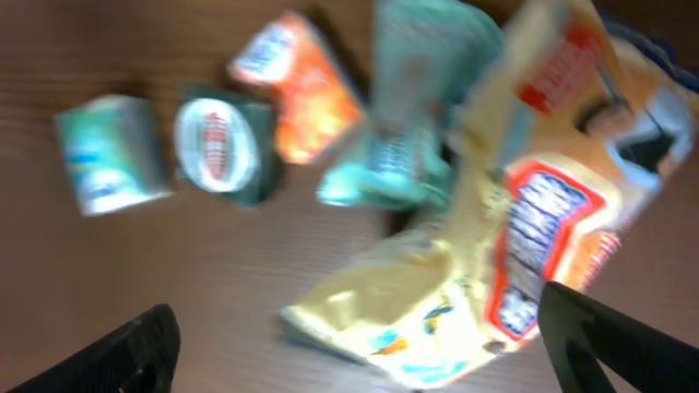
move to the snack bag at pixel (285,61) in tool frame	Left by 36 millimeters / up by 57 millimeters / forward by 144 millimeters.
required lateral move for the teal packet at pixel (113,156)	Left.
approach-axis distance from the gripper tips to the teal packet at pixel (113,156)	151 millimeters.
